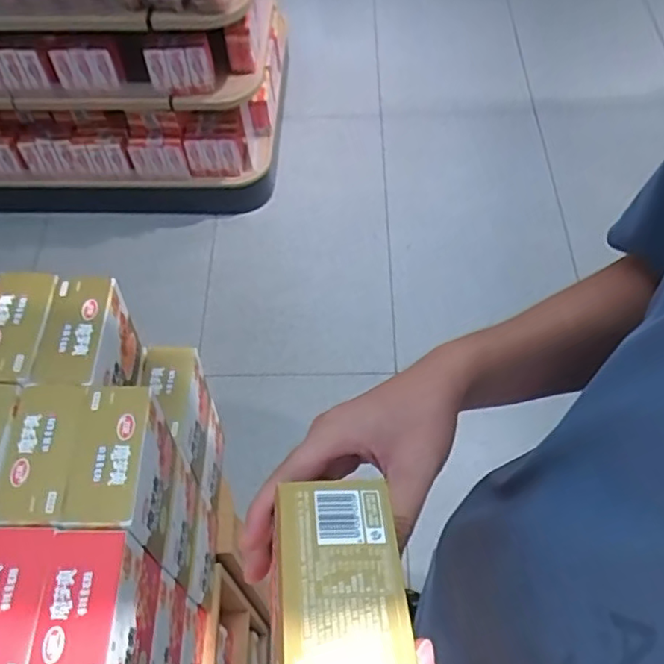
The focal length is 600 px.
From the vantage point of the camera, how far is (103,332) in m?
0.612

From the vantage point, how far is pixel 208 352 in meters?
1.841

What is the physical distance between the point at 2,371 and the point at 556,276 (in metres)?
1.979

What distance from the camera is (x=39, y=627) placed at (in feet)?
1.414

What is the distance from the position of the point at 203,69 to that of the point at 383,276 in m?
0.796

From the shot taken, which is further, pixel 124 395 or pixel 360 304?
pixel 360 304

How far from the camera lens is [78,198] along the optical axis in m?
2.156

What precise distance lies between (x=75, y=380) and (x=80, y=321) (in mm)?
76

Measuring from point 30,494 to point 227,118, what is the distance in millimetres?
1710

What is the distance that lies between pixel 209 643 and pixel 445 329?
1.389m

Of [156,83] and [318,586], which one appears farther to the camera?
[156,83]

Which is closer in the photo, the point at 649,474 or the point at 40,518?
the point at 649,474

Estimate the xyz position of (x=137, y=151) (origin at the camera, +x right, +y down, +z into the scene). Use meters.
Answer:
(-0.622, -0.563, 2.008)

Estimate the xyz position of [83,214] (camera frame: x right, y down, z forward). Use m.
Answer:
(-0.884, -0.402, 2.195)

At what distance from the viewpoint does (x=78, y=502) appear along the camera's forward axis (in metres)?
0.488

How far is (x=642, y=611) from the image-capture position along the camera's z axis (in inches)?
9.74

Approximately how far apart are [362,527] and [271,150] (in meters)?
2.063

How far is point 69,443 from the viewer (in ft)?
1.730

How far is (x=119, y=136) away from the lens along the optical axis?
80.38 inches

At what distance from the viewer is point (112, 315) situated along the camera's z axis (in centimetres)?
64.0

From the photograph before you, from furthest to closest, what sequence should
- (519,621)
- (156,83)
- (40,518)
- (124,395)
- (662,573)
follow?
(156,83), (124,395), (40,518), (519,621), (662,573)

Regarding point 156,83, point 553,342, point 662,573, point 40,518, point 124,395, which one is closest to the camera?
point 662,573

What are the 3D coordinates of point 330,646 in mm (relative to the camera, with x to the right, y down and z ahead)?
(0, 137, 243)
